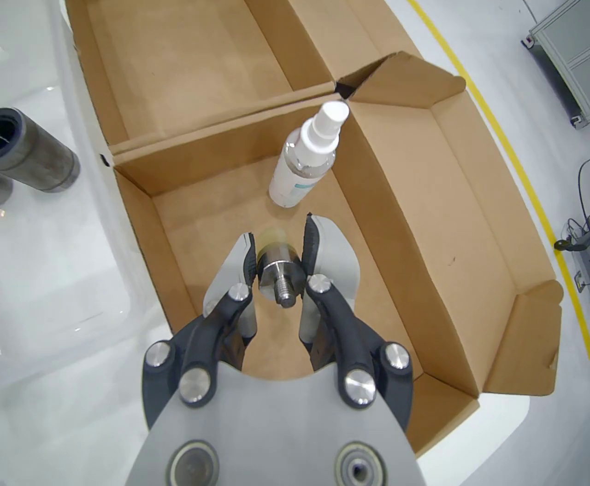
The estimated depth of the point at (498,150) from the camera is 0.30 meters.
Measured from the camera, the point at (127,337) is 0.21 meters away.
In the real scene, the point at (425,448) and the point at (498,150) are separated by 0.39 meters, point to point.
When the point at (516,240) and the point at (511,170) are compared by camera distance, the farther is the point at (511,170).
